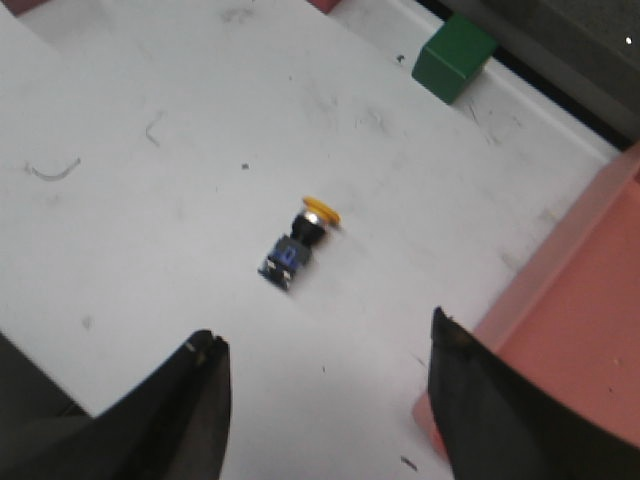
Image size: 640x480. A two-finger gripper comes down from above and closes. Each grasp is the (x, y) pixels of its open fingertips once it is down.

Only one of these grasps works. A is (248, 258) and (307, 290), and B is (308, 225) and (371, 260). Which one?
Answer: A

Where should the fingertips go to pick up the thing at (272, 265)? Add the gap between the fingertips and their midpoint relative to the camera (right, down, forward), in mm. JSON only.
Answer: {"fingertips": [[273, 231], [321, 262]], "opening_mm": 49, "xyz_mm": [-17, 16, 421]}

